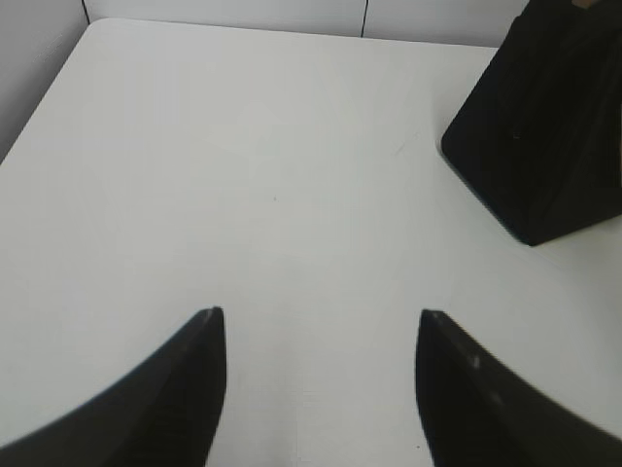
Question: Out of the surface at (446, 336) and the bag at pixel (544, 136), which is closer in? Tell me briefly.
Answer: The surface at (446, 336) is closer to the camera.

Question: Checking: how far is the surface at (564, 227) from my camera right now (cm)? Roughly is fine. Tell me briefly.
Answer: Around 45 cm.

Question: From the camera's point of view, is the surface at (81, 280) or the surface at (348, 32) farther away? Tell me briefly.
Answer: The surface at (348, 32) is the farther one.

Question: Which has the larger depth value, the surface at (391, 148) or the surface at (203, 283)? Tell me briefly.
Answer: The surface at (391, 148) is more distant.

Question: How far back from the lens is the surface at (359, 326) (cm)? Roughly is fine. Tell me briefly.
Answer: 39 cm from the camera.

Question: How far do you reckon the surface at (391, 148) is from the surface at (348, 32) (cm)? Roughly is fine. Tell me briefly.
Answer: That's roughly 26 cm.

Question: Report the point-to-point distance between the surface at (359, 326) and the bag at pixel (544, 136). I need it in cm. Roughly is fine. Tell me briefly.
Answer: I'd say 23 cm.

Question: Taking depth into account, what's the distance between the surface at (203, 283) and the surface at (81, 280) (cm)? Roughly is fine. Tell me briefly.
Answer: That's roughly 10 cm.

